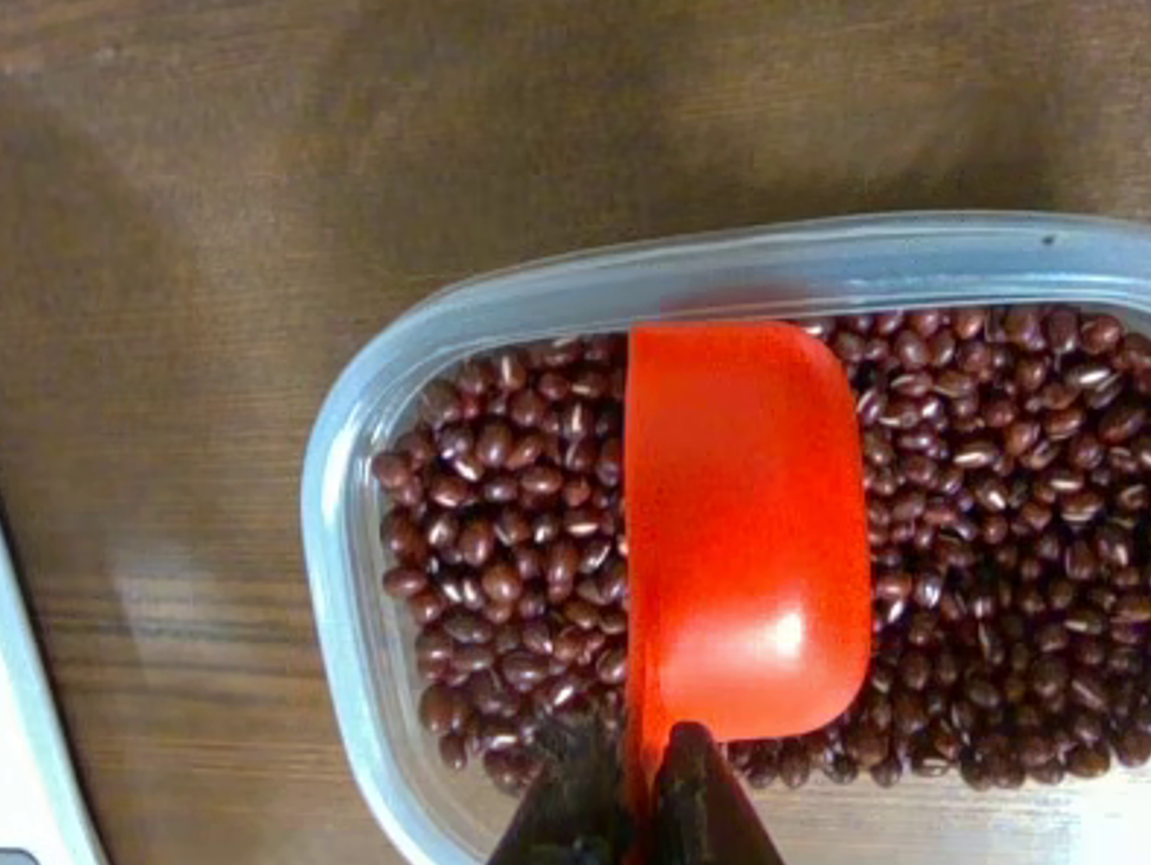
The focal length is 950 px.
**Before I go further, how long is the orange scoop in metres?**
0.052 metres

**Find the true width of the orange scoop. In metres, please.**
0.029 metres

